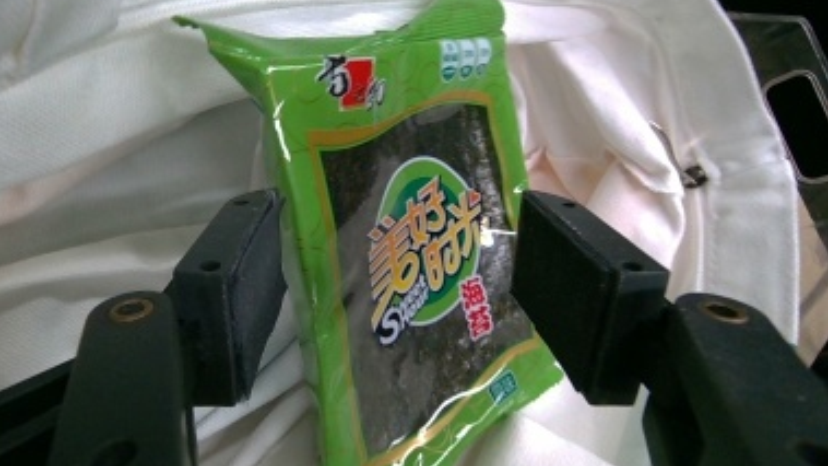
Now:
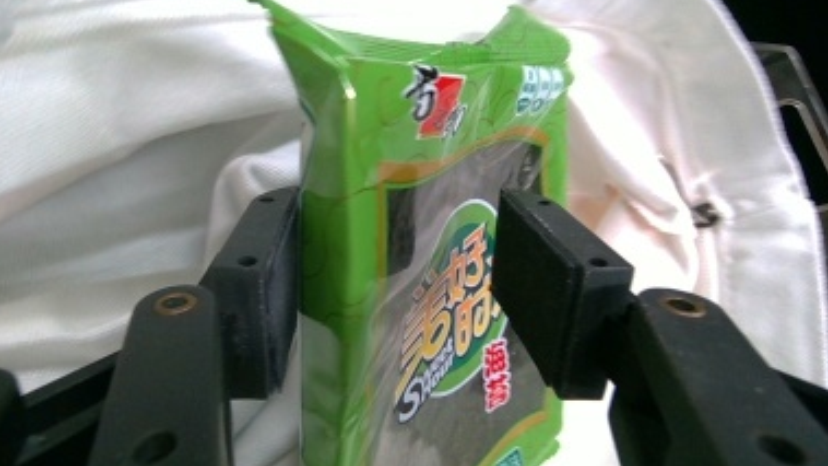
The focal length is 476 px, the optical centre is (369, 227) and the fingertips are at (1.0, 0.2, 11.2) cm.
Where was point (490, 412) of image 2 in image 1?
[475, 339]
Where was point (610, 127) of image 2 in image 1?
[608, 97]
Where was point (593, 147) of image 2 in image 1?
[591, 115]
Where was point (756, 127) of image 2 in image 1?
[741, 94]
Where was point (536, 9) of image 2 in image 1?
out of view
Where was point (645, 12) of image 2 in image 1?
out of view
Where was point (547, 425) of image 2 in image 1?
[539, 353]
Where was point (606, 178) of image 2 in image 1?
[605, 144]
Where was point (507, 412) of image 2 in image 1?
[494, 340]
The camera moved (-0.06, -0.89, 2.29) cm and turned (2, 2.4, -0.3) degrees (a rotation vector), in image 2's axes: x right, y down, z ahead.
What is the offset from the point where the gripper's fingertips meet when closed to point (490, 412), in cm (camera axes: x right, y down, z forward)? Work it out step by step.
Match in image 1: (475, 339)
Lens distortion: small
Without the rotation = (475, 339) rotated by (-2, -2.4, 0.3) degrees = (454, 356)
Parallax in y = 356 - 412 = -56 px
Pixels from centre = 356 - 227 = 129 px
Depth = (focal length * move down - pixels from centre * move ahead) / parallax = (476 * (-0.89) - 129 * 2.29) / (-56) = (-423.64 - 295.41) / (-56) = -719.05 / (-56) = 12.8 cm
Right of the camera = (x - centre x) * depth / focal length = (490 - 369) * 12.8 / 476 = 3.3 cm
Down from the camera = (y - centre y) * depth / focal length = (412 - 227) * 12.8 / 476 = 5.0 cm
From the fingertips = (right, down, depth) - fingertips = (3.3, 5.0, 12.8) - (1.0, 0.2, 11.2) = (2.3, 4.8, 1.6) cm
Between the fingers? no
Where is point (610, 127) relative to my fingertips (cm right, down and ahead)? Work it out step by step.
Match in image 1: (608, 97)
Lens distortion: small
Without the rotation = (608, 97) rotated by (-2, -2.4, 0.3) degrees = (582, 118)
Parallax in x = 582 - 610 = -28 px
Pixels from centre = 582 - 369 = 213 px
Depth = (focal length * move right - pixels from centre * move ahead) / parallax = (476 * (-0.06) - 213 * 2.29) / (-28) = (-28.56 - 487.77) / (-28) = -516.33 / (-28) = 18.4 cm
Right of the camera = (x - centre x) * depth / focal length = (610 - 369) * 18.4 / 476 = 9.3 cm
Down from the camera = (y - centre y) * depth / focal length = (127 - 227) * 18.4 / 476 = -3.9 cm
From the fingertips = (right, down, depth) - fingertips = (9.3, -3.9, 18.4) - (1.0, 0.2, 11.2) = (8.3, -4.1, 7.2) cm
Between the fingers? no
